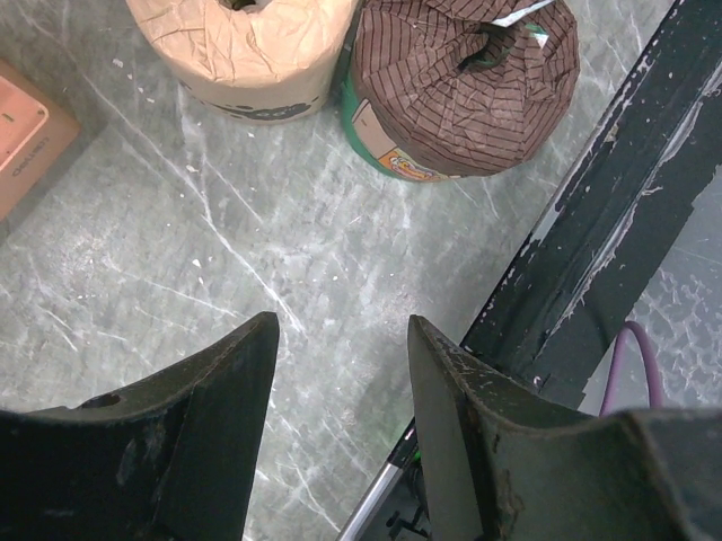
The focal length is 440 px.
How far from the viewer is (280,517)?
1.178 ft

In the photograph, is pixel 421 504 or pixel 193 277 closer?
pixel 193 277

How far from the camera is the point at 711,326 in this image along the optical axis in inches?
15.77

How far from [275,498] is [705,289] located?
0.418m

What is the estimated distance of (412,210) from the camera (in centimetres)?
34.4

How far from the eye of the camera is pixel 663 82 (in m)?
0.365

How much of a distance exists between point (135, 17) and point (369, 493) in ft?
1.187

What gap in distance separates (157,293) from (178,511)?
270 mm

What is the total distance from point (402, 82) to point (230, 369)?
0.541ft

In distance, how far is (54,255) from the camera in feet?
1.004

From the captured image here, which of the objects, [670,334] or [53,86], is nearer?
[53,86]

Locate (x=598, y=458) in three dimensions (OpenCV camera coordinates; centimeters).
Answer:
(2.2, 1.7, 4.1)

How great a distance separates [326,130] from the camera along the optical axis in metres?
0.326

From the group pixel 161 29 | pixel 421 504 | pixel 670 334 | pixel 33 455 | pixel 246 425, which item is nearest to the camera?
pixel 33 455

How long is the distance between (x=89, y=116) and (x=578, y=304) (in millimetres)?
400

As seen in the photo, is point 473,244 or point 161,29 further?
point 473,244

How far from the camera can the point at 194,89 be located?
241mm

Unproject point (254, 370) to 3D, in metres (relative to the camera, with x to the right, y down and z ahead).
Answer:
(-0.030, 0.028, 0.125)

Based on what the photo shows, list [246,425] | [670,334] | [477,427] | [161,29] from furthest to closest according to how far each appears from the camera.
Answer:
[670,334] > [161,29] > [246,425] > [477,427]

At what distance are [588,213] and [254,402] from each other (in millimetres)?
340

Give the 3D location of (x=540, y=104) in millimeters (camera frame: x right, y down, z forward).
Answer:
(90, -84, 219)

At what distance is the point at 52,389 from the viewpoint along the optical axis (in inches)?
12.46

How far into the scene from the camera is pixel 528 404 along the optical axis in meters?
0.081
